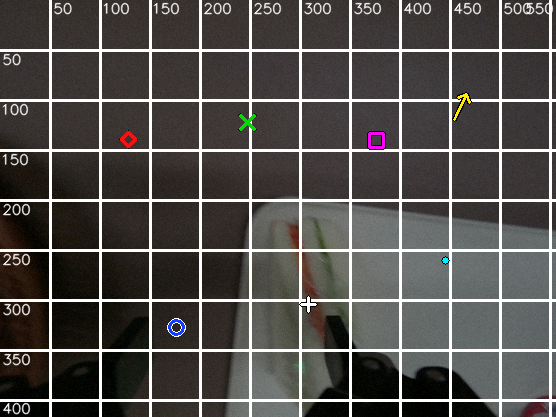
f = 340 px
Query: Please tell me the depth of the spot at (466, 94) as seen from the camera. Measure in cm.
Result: 26.1
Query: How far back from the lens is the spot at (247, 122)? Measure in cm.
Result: 26.1
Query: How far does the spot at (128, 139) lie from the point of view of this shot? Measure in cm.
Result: 26.0
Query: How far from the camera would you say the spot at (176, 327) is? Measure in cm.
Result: 29.6
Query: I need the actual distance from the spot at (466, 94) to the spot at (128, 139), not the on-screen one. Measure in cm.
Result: 26.6
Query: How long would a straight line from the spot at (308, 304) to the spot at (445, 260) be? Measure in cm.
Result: 12.3
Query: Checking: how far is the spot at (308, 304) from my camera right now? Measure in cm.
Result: 28.2
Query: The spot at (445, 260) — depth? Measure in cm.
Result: 28.8
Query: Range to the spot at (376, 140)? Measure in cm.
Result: 26.7
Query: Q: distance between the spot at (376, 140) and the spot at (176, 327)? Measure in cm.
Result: 23.3
